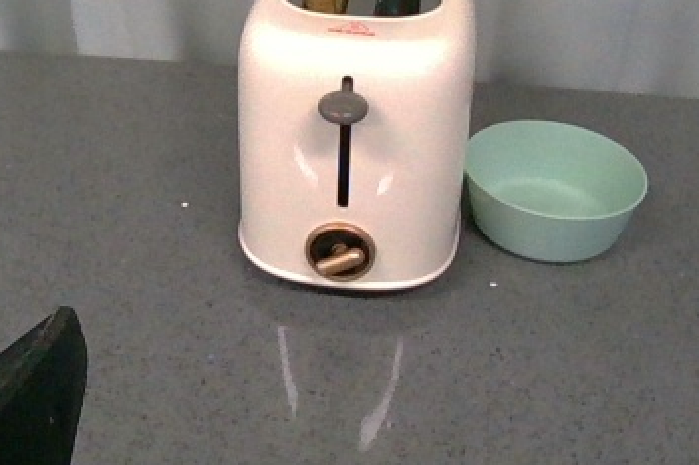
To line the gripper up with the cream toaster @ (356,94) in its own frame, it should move 0.8 cm right and 8.6 cm down.
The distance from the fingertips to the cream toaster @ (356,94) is 28.2 cm.
